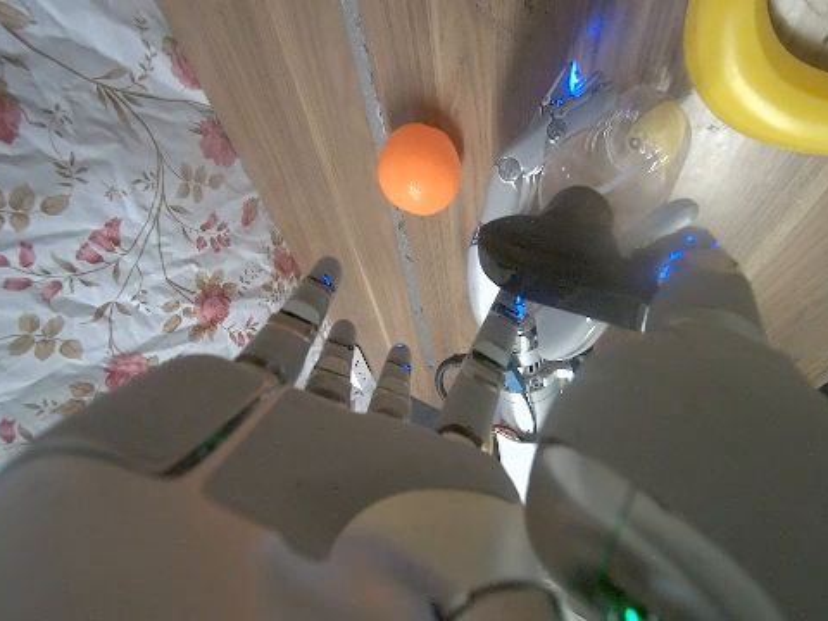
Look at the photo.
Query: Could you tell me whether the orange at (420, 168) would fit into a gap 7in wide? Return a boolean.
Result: true
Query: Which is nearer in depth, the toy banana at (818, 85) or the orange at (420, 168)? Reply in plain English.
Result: Looking at the toy banana at (818, 85) and the orange at (420, 168), the camera sits closer to the toy banana.
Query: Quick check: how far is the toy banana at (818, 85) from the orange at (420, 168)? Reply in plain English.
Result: The straight-line distance between the toy banana at (818, 85) and the orange at (420, 168) is 10in.
